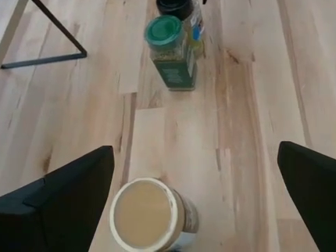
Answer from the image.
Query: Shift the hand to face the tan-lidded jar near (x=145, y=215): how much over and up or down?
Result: Move the gripper 3.2 cm to the left and 9.0 cm down.
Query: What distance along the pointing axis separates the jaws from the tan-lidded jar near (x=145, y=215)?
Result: 6.5 cm along the approach axis.
